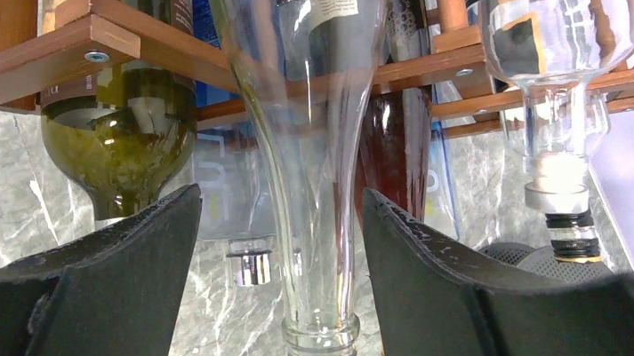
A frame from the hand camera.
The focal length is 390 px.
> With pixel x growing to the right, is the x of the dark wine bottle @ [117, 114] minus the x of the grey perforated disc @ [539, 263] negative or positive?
Negative.
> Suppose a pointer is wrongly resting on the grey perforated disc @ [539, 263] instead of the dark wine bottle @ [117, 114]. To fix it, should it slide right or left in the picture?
Left.
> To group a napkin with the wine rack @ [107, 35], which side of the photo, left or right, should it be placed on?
Left.
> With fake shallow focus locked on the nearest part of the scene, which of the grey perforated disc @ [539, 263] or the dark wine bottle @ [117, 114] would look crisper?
The dark wine bottle.
